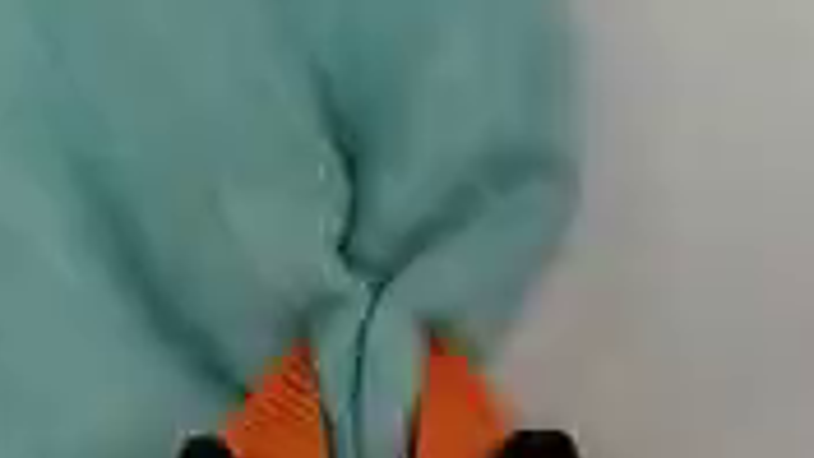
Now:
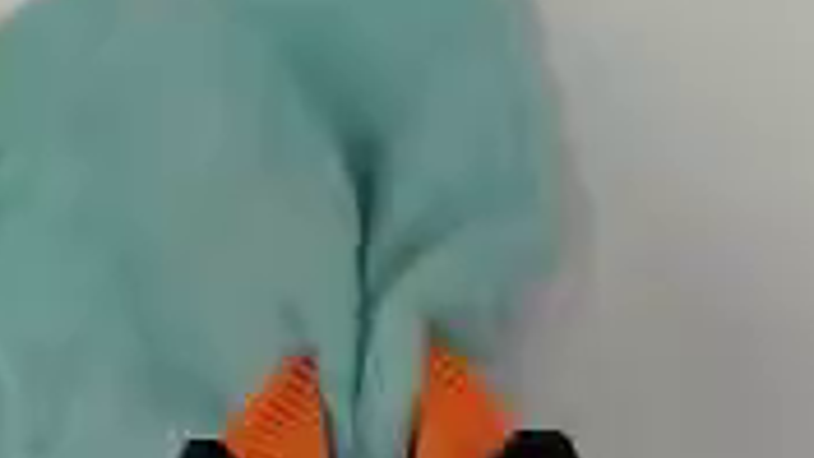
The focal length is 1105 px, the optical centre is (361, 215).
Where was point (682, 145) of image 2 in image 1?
out of view
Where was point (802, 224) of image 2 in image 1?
out of view
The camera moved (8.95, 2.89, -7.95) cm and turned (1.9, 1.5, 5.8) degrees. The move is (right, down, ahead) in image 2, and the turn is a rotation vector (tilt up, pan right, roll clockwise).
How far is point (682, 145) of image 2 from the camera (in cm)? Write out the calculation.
Same point in image 1: out of view, so can't triangulate
Depth by eye ~ 26.5 cm
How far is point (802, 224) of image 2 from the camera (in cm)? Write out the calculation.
Same point in image 1: out of view, so can't triangulate
Depth by eye ~ 25.4 cm
